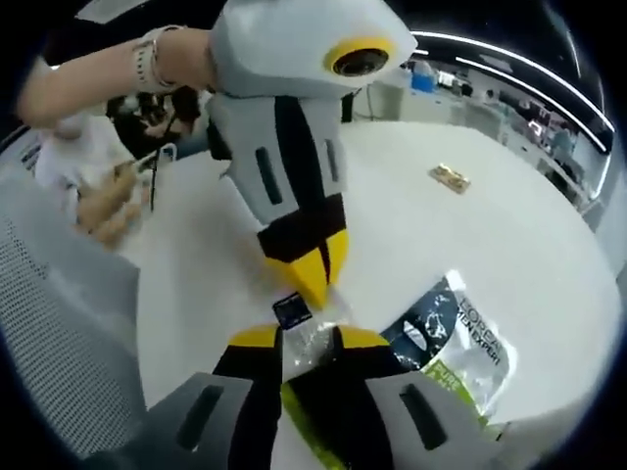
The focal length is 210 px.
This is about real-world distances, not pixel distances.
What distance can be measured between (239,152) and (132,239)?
0.223 metres

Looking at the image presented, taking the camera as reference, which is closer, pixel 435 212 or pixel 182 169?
pixel 435 212

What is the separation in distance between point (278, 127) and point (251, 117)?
16mm

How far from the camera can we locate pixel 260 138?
82mm

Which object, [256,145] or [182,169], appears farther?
[182,169]

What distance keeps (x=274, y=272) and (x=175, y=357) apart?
0.103m

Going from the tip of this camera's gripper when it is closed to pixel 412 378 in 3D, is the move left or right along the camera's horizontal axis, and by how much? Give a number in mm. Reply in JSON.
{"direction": "right", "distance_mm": 24}

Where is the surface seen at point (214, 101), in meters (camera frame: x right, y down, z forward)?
(-0.040, -0.056, 0.066)

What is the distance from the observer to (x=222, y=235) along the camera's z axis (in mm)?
187

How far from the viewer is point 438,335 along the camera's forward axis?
11.0cm

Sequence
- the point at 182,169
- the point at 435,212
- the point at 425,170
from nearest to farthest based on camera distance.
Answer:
1. the point at 435,212
2. the point at 425,170
3. the point at 182,169

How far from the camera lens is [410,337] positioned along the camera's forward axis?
0.370 feet

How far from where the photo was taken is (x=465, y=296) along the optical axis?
0.129 metres

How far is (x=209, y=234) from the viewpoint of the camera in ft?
0.617

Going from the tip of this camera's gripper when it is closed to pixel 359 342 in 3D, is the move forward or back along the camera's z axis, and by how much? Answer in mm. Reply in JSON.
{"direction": "back", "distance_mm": 45}

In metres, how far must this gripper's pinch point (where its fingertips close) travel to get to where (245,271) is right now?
0.075

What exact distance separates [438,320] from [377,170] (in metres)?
0.214

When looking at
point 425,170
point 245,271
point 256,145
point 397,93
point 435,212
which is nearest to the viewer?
point 256,145

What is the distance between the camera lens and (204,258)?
16.7cm

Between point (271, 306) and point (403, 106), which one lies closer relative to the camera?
point (271, 306)

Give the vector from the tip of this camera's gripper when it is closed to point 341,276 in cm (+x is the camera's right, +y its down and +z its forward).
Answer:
(1.2, -2.5, 2.5)

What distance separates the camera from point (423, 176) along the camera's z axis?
0.263 m

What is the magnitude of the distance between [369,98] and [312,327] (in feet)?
11.934

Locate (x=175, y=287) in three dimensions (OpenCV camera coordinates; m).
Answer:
(-0.114, 0.044, 0.145)

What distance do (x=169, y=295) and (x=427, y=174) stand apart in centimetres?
35.2

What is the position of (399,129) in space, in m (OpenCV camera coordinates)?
(0.219, -0.262, 0.431)

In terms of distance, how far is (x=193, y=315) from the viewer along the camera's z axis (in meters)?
0.129
